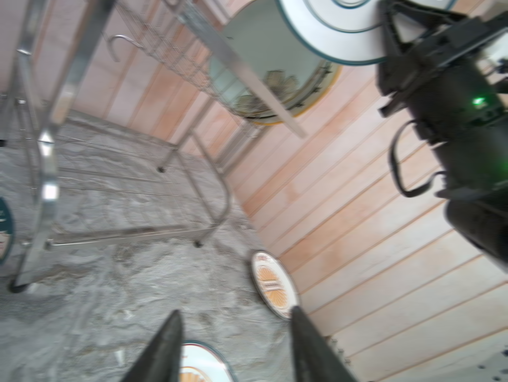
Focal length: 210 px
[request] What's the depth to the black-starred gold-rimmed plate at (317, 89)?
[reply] 34.2 centimeters
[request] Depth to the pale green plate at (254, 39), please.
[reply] 31.8 centimeters
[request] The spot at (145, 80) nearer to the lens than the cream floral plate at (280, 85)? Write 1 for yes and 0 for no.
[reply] 0
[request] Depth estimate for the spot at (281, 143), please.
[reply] 82.0 centimeters
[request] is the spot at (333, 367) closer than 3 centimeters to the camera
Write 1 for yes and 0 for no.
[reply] 0
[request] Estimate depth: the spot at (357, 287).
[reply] 67.6 centimeters
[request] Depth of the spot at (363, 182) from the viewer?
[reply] 69.7 centimeters
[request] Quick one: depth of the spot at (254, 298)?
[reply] 52.1 centimeters
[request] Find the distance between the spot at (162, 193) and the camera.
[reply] 50.8 centimeters
